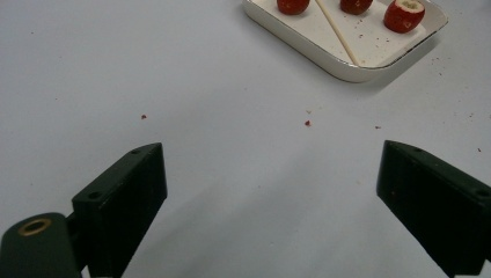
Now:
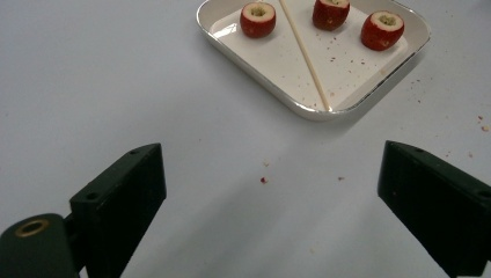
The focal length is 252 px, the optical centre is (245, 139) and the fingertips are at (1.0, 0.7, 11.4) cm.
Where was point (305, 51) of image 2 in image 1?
[335, 27]
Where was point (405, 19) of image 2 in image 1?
[425, 5]
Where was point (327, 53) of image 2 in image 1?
[355, 31]
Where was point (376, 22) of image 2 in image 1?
[400, 5]
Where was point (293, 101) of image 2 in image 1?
[331, 56]
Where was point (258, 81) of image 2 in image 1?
[297, 45]
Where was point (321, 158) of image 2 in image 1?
[358, 111]
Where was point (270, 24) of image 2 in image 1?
[304, 2]
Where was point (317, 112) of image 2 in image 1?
[354, 67]
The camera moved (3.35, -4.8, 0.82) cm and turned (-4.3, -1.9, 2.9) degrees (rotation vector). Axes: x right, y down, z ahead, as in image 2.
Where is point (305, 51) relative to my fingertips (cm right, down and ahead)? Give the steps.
Same point in image 1: (335, 27)
Lens distortion: small
Without the rotation = (335, 27) rotated by (4.3, 1.9, -2.9) degrees = (342, -3)
Shift in y = -3 - 51 = -54 px
Pixels from centre = -3 - 139 = -142 px
Depth = (focal length * move down - pixels from centre * move ahead) / shift = (252 * (-4.8) - (-142) * 0.82) / (-54) = (-1209.6 - (-116.44)) / (-54) = -1093.16 / (-54) = 20.2 cm
Right of the camera = (x - centre x) * depth / focal length = (305 - 245) * 20.2 / 252 = 4.8 cm
Down from the camera = (y - centre y) * depth / focal length = (51 - 139) * 20.2 / 252 = -7.1 cm
From the fingertips = (right, down, depth) - fingertips = (4.8, -7.1, 20.2) - (1.0, 0.7, 11.4) = (3.8, -7.8, 8.8) cm
Would the fingertips close on that exact spot? no
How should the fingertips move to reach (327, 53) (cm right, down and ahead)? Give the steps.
Same point in image 1: (355, 31)
Lens distortion: small
Without the rotation = (355, 31) rotated by (4.3, 1.9, -2.9) degrees = (363, 0)
Shift in y = 0 - 53 = -53 px
Pixels from centre = 0 - 139 = -139 px
Depth = (focal length * move down - pixels from centre * move ahead) / shift = (252 * (-4.8) - (-139) * 0.82) / (-53) = (-1209.6 - (-113.98)) / (-53) = -1095.62 / (-53) = 20.7 cm
Right of the camera = (x - centre x) * depth / focal length = (327 - 245) * 20.7 / 252 = 6.7 cm
Down from the camera = (y - centre y) * depth / focal length = (53 - 139) * 20.7 / 252 = -7.1 cm
From the fingertips = (right, down, depth) - fingertips = (6.7, -7.1, 20.7) - (1.0, 0.7, 11.4) = (5.7, -7.8, 9.3) cm
Would the fingertips close on that exact spot? no
